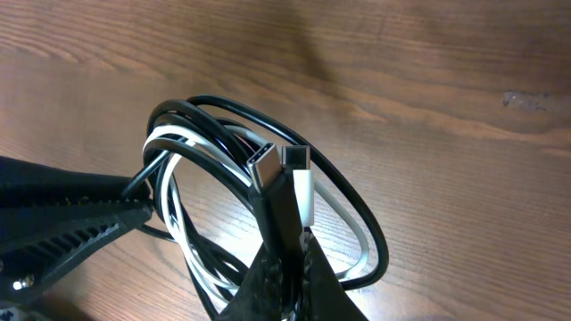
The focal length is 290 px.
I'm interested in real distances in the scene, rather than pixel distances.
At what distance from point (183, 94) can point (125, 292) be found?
295 mm

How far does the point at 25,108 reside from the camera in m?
0.465

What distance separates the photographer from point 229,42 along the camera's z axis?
14.15 inches

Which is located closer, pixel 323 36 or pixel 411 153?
pixel 411 153

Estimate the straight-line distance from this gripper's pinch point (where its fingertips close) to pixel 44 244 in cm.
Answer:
11.6

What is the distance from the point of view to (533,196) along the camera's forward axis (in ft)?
0.889

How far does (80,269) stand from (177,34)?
379 millimetres

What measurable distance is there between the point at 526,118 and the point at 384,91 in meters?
0.132

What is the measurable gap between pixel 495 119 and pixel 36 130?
0.629m

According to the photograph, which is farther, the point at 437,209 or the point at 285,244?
the point at 437,209

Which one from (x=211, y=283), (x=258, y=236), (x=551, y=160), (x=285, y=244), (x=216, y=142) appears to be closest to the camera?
(x=285, y=244)

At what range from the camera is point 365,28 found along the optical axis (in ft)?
1.026

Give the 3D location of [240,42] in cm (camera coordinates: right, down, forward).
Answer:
(-5.2, -14.4, 35.6)

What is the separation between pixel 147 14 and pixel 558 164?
1.645ft

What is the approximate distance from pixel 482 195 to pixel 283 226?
0.922ft

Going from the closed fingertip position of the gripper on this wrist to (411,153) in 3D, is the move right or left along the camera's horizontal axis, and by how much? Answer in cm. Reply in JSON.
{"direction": "right", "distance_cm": 13.5}

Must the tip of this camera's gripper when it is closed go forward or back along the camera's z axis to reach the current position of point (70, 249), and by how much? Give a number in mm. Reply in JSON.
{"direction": "forward", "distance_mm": 47}

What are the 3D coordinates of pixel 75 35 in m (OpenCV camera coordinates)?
(-0.313, -0.187, 0.433)

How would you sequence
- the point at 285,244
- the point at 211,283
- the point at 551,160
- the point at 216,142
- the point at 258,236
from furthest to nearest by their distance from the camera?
the point at 258,236
the point at 551,160
the point at 211,283
the point at 216,142
the point at 285,244

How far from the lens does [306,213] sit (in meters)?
0.102

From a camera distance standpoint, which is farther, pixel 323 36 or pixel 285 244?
pixel 323 36

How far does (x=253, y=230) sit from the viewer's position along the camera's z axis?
354 mm

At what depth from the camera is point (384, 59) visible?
1.010 ft

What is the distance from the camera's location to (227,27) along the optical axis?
360 mm

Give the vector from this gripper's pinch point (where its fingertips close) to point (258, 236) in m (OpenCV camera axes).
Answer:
(-0.030, 0.060, 0.258)

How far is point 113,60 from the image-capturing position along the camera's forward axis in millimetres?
412

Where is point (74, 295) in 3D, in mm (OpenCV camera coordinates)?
(-322, 211, 443)
